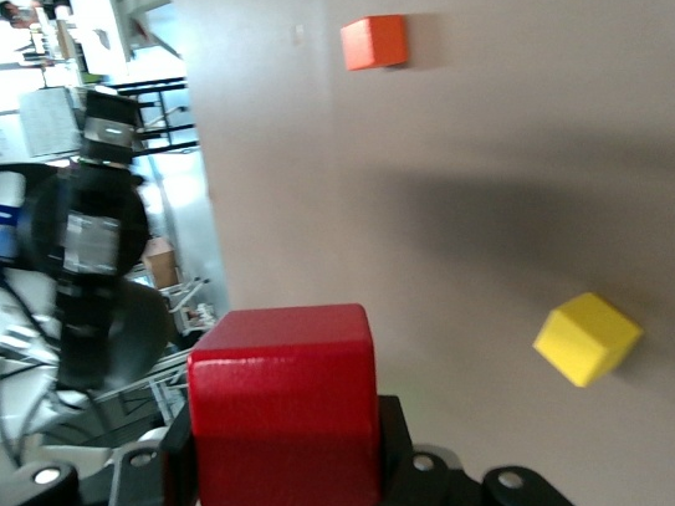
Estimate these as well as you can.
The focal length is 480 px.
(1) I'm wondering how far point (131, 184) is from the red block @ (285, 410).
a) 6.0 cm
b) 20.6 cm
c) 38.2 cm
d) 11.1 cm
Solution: b
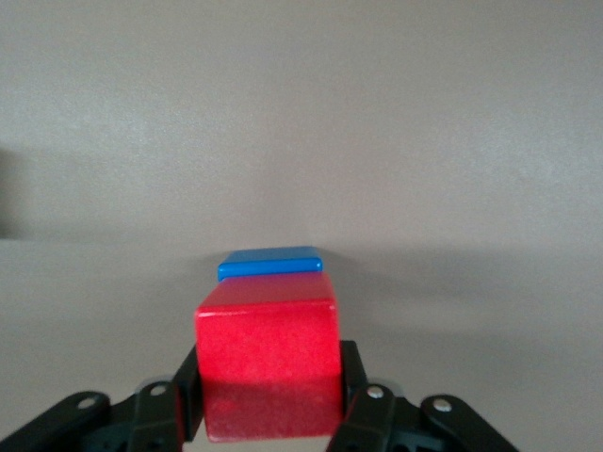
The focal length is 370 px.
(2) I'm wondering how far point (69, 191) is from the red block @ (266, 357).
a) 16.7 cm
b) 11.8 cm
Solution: a
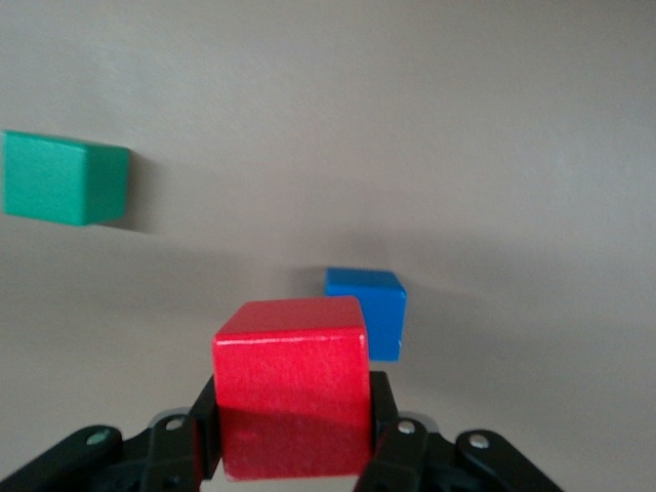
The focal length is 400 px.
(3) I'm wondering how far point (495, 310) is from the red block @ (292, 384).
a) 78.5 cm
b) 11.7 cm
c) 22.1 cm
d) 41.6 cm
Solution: c
